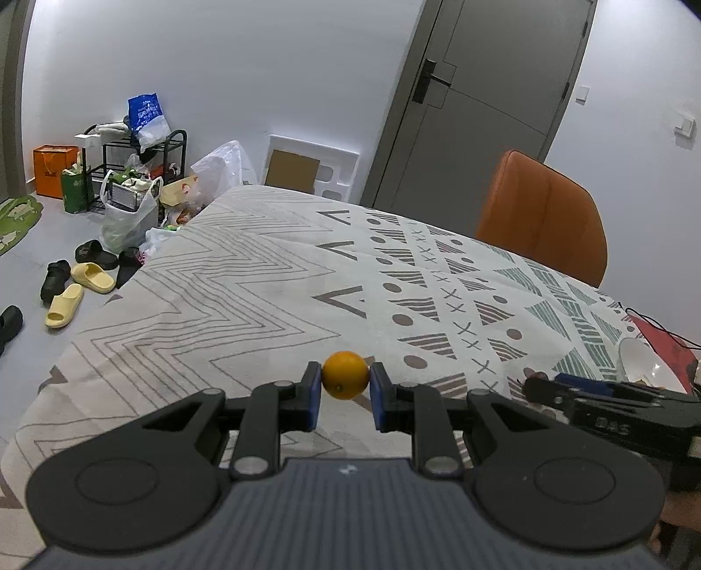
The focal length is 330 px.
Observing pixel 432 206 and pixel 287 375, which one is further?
pixel 432 206

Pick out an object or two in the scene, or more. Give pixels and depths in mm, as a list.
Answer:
- tablecloth (246, 298): 241 mm

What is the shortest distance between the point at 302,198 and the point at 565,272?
745 millimetres

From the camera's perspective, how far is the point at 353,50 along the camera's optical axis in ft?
3.983

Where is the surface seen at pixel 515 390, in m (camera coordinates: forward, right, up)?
(0.236, 0.139, -0.081)

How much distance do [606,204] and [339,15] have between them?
1442 mm

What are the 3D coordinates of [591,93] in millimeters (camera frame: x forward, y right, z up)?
(1032, 1209, 986)

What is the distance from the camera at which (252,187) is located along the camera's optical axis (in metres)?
0.422

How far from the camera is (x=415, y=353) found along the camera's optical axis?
0.239m

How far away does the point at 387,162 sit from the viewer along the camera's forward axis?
153.9 cm

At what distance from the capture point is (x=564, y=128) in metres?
1.269

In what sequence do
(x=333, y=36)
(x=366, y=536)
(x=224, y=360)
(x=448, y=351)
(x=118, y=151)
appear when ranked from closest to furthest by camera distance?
(x=366, y=536), (x=224, y=360), (x=448, y=351), (x=333, y=36), (x=118, y=151)

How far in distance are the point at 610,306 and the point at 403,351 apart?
1.623ft

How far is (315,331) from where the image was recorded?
233mm

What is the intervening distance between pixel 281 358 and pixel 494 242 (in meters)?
0.583

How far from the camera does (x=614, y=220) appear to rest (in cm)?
94.7

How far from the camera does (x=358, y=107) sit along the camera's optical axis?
1387mm

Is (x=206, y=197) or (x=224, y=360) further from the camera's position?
(x=206, y=197)
